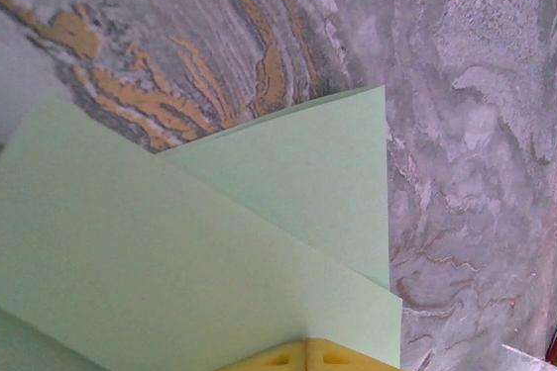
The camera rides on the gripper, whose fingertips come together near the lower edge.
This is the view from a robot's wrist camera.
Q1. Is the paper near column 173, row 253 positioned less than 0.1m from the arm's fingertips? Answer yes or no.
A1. yes

